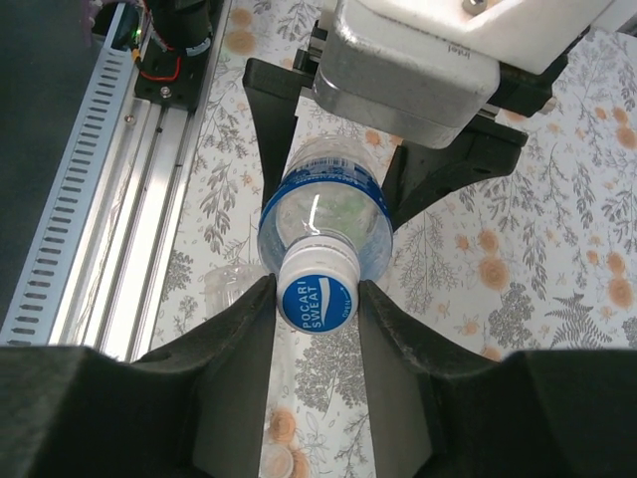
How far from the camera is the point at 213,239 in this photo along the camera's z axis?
0.421 m

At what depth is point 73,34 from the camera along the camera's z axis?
45.3 cm

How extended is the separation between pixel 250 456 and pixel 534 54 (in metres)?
0.118

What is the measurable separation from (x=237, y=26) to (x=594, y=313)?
59.8 cm

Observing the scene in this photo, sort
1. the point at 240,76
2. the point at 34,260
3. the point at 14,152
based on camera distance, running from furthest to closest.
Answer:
the point at 240,76 > the point at 14,152 > the point at 34,260

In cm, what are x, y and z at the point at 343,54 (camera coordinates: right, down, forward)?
(0.5, -4.1, 8.8)

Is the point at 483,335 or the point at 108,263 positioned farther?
the point at 483,335

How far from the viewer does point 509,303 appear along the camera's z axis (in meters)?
0.480

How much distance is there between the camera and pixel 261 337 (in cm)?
11.1

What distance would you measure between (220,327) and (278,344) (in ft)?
1.054

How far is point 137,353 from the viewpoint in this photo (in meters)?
0.372

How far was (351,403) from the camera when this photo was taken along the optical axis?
403 mm

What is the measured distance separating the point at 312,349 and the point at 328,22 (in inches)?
13.17

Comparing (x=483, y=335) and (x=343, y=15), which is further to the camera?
(x=483, y=335)

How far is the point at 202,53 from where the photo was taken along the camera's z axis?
1.542 feet

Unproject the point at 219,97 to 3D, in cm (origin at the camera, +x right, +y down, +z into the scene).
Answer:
(-12.2, -17.0, 47.3)

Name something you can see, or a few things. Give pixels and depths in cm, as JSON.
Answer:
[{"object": "loose cap", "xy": [276, 462], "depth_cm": 37.0}]

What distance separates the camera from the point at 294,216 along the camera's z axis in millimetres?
169
